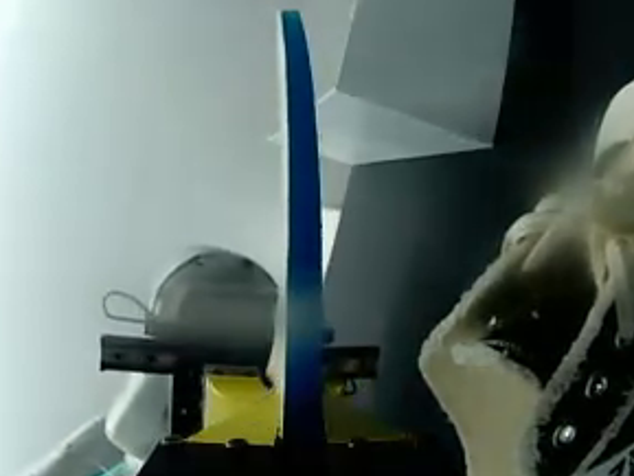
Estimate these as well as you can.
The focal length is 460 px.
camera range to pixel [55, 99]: 134 centimeters
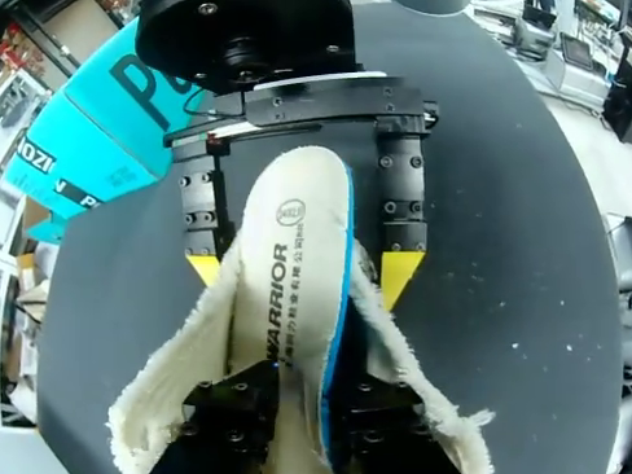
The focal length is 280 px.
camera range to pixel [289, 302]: 11 centimeters
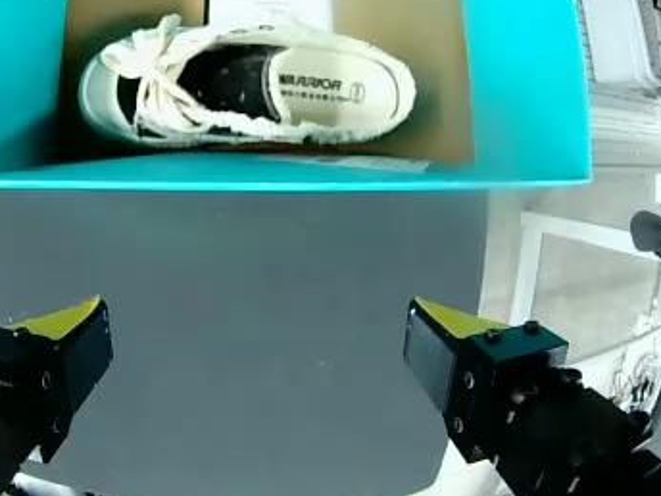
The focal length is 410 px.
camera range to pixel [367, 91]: 30 centimeters
